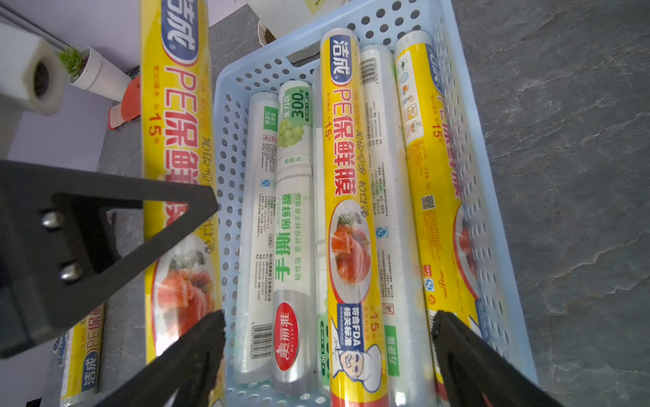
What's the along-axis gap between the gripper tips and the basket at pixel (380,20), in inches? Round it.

8 in more.

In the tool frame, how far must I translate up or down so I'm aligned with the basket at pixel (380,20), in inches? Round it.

It's 5 in up.

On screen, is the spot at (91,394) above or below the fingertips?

In the image, the spot at (91,394) is below the fingertips.

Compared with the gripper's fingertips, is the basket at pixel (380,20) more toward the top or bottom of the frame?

The basket at pixel (380,20) is closer to the top edge than the gripper's fingertips.

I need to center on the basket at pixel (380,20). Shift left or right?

For the basket at pixel (380,20), it's right.

